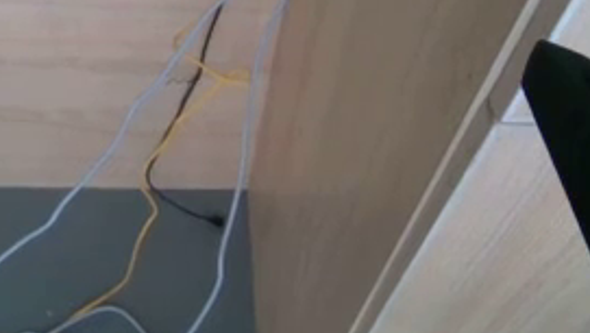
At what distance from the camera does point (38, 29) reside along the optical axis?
0.941 metres

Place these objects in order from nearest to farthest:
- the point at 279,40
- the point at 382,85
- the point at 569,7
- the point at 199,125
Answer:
the point at 569,7 < the point at 382,85 < the point at 279,40 < the point at 199,125

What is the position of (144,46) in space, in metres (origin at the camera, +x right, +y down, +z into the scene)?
(-0.208, -0.166, 0.984)

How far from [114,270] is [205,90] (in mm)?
340

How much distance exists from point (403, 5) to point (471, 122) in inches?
5.40

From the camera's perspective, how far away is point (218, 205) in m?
1.249

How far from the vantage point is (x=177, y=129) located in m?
1.131

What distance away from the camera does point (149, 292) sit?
1.158 metres

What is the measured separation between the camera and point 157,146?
3.823 ft

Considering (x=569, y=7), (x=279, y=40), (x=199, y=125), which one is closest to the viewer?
(x=569, y=7)

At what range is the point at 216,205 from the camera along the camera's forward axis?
1.249 meters

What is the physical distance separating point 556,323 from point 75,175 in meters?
0.851

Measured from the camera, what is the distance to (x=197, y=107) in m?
1.090

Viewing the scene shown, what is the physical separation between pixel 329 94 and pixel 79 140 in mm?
575

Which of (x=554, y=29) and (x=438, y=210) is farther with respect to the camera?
(x=438, y=210)

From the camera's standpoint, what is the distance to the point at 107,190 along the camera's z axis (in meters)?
1.236

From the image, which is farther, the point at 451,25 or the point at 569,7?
the point at 451,25

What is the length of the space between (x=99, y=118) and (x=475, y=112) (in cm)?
81.3

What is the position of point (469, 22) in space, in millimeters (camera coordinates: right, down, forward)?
(93, -77, 397)

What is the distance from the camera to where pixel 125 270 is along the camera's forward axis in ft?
3.844

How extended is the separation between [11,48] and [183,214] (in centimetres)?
41.8

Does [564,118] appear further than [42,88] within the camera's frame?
No

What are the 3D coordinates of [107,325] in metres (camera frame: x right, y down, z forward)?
(-0.290, 0.245, 1.125)
